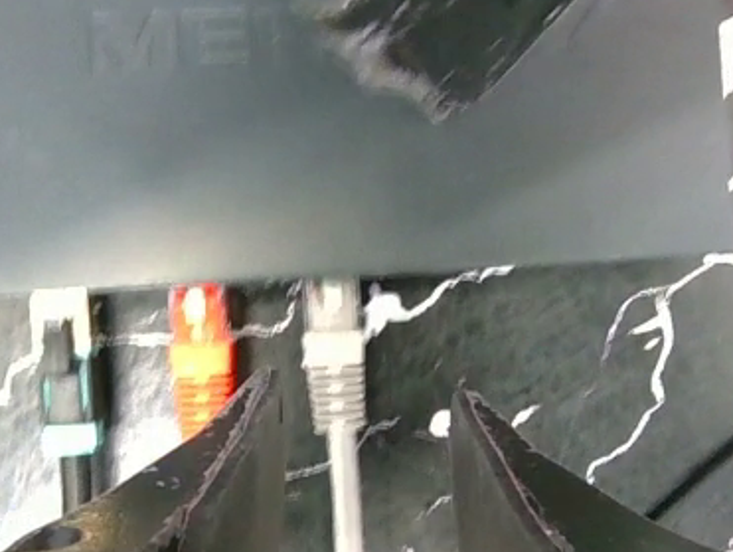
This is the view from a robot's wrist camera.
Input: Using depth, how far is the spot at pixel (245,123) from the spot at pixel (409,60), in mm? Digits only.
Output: 48
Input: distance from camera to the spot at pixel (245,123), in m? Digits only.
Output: 0.158
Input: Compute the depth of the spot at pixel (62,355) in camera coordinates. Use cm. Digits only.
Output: 17.1
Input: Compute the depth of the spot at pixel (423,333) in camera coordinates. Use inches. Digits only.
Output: 7.3
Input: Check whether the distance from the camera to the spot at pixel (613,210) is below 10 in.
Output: yes
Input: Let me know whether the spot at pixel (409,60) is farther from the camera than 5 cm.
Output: yes
